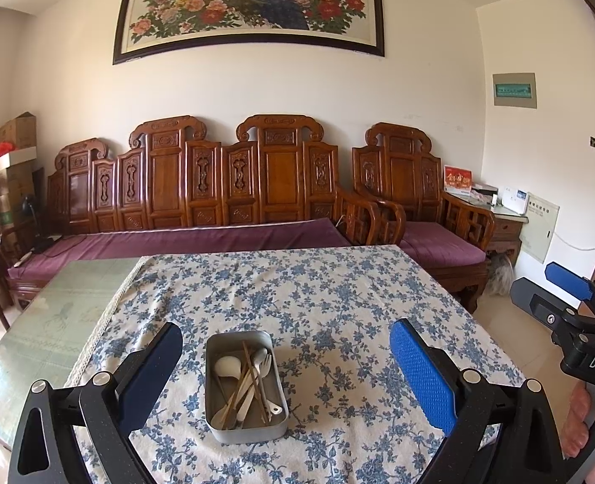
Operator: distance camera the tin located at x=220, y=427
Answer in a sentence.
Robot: That's 30.1 cm.
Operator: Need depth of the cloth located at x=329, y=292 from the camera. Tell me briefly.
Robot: Close to 70.2 cm.
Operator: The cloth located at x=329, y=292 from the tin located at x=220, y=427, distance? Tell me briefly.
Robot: 46.9 cm or so.
